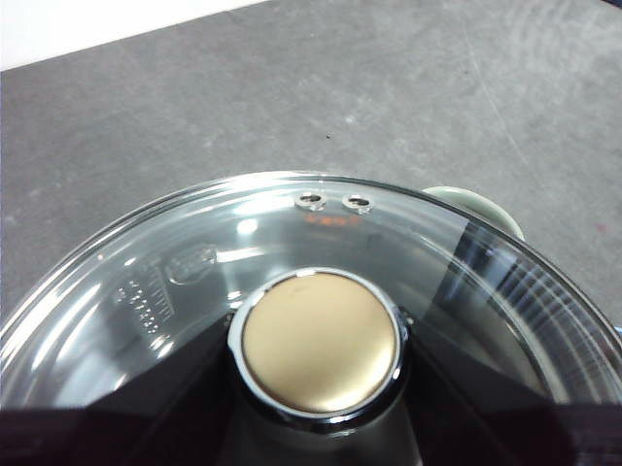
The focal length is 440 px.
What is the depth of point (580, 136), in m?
0.48
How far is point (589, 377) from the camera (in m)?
0.14
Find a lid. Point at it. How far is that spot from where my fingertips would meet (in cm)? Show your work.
Where the fingertips would meet: at (317, 322), depth ≈ 13.3 cm
Lid: at (160, 277), depth ≈ 16.8 cm
Forward = object depth − fingertip depth = 16.8 − 13.3 = 3.5 cm
Right of the fingertips ≈ -6.0 cm
Down from the fingertips ≈ -1.0 cm
Total distance = √(forward² + right² + down²) = √(3.5² + (-6.0)² + (-1.0)²) = 7.0 cm
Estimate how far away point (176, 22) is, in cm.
57.0
